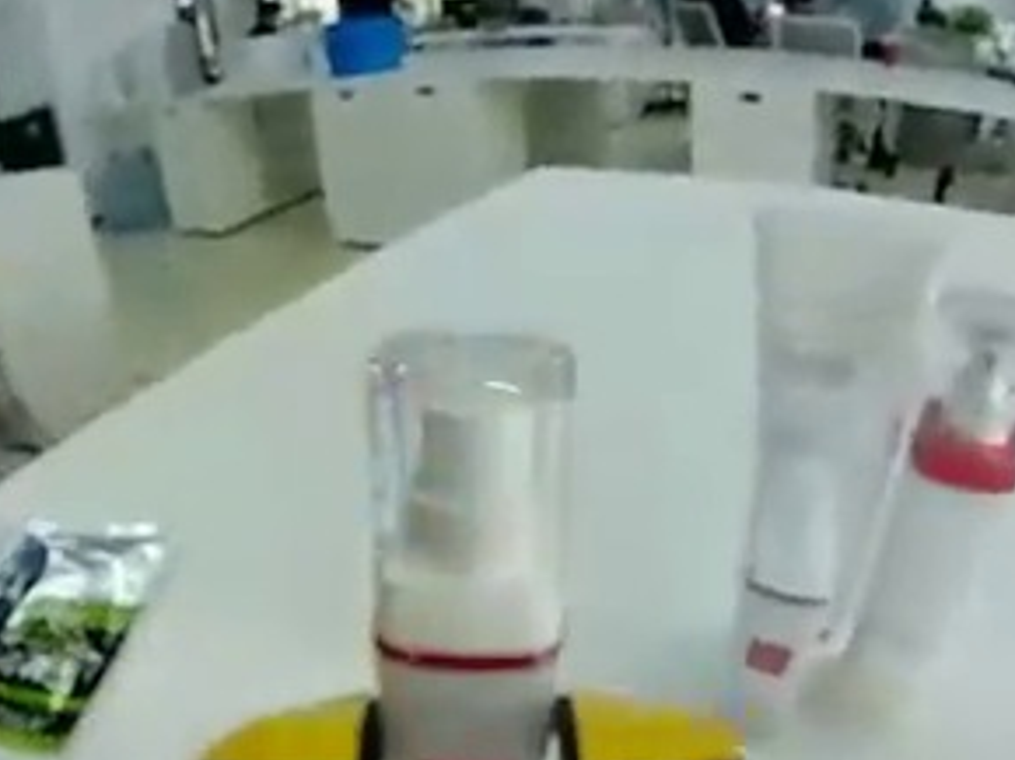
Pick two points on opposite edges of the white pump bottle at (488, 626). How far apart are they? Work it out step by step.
Real span ≈ 2.8 cm
Edges: (372, 626), (561, 626)
Span in pixels = 561 − 372 = 189 px
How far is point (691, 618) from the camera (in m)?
0.30
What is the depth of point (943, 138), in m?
2.52
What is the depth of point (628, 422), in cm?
44.1
